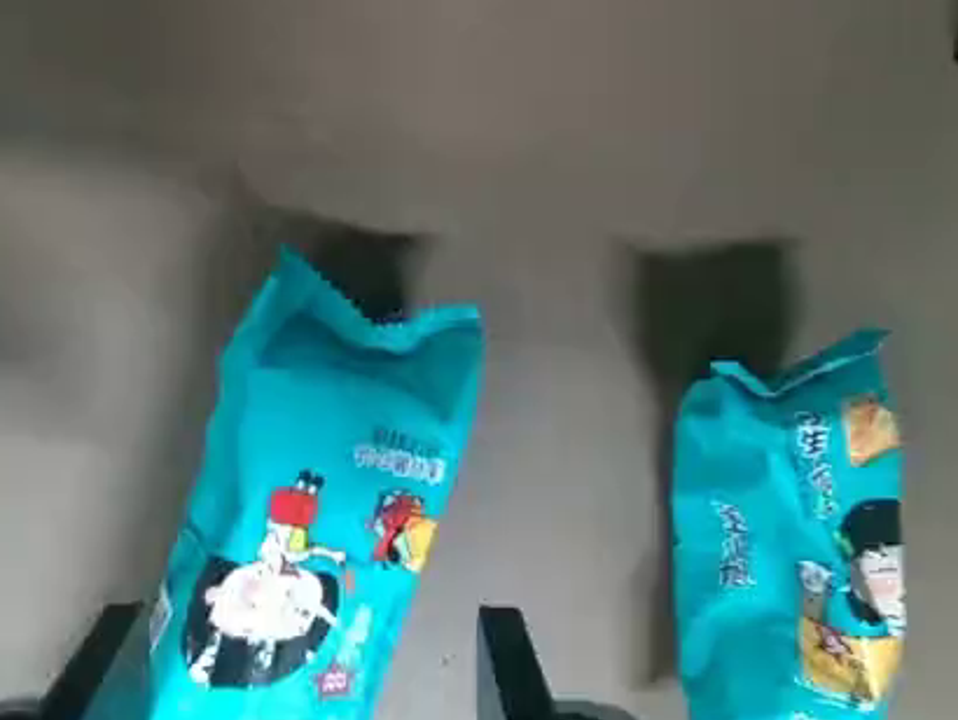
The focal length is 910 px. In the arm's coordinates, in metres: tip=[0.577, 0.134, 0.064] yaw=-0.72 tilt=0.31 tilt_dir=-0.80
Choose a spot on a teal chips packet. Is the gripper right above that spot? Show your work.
Teal chips packet: at (307, 578)
Going straight down, the gripper lands at: (302, 609)
Gap right in the image ≈ 0.002 m
Gap up in the image ≈ 0.006 m
Image right, in the arm's axes = (cos(yaw), sin(yaw)) = (cos(-0.72), sin(-0.72)) = (0.752, -0.659)
Image up, in the arm's axes = (-sin(yaw), cos(yaw)) = (0.659, 0.752)
Move = gap right × image right + gap up × image up = 0.002 × (0.752, -0.659) + 0.006 × (0.659, 0.752) = (0.005, 0.003) m
Goal = tip + move = (0.577, 0.134) + (0.005, 0.003) = (0.582, 0.137) m
Length of the move = √(0.005² + 0.003²) = 0.006 m
Lined up (within 0.02 m)? 0.006 < 0.02, so yes
